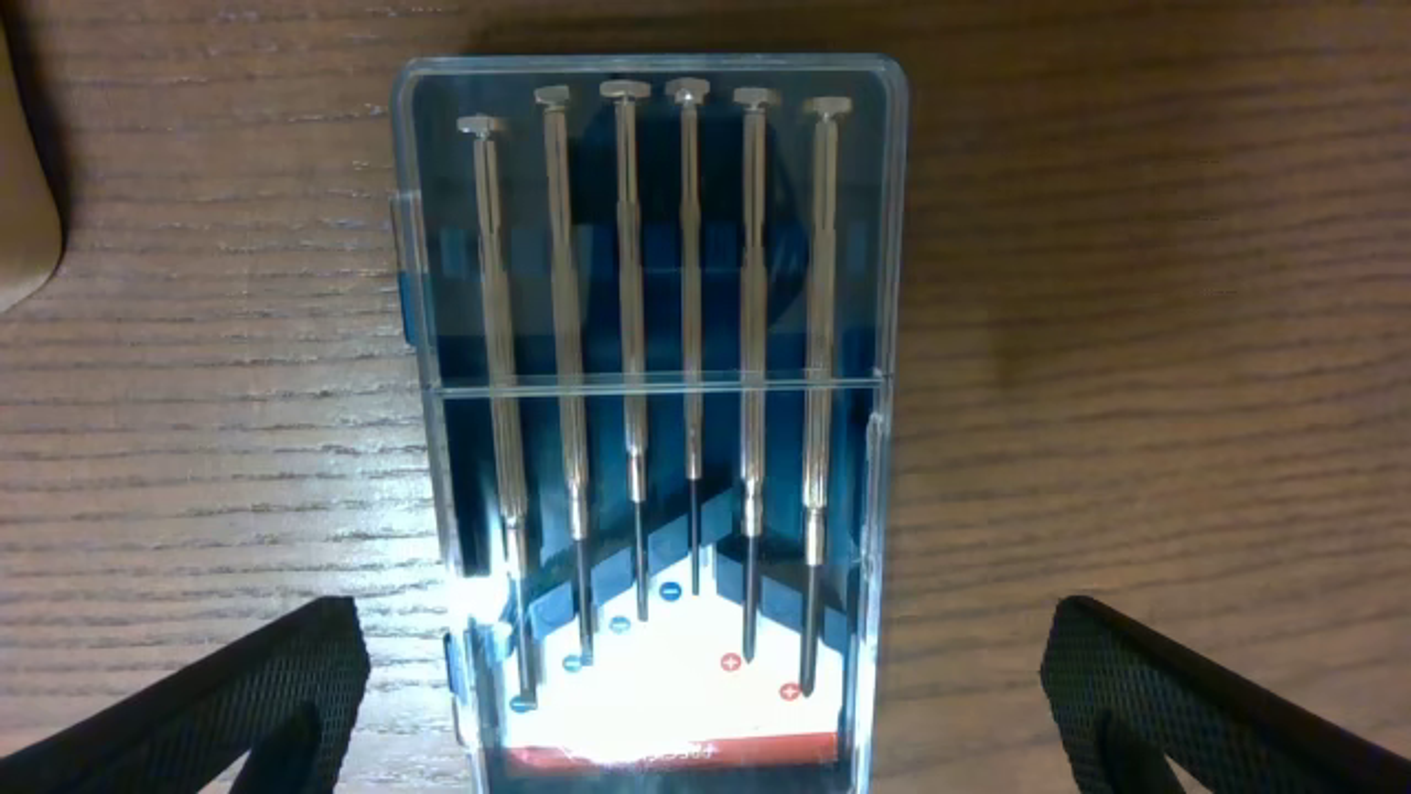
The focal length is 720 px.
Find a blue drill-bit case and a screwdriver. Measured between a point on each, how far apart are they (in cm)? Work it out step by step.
Blue drill-bit case: pixel (669, 715), depth ≈ 13.3 cm
Screwdriver: pixel (481, 124), depth ≈ 10.1 cm
Difference across the image ≈ 10.1 cm
Depth difference = 13.3 - 10.1 = 3.2 cm
Distance = sqrt(difference across the image^2 + depth difference^2) = sqrt(10.1^2 + 3.2^2) = 10.6 cm
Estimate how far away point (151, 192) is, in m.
0.110
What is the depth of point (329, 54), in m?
0.105
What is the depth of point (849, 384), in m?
0.115
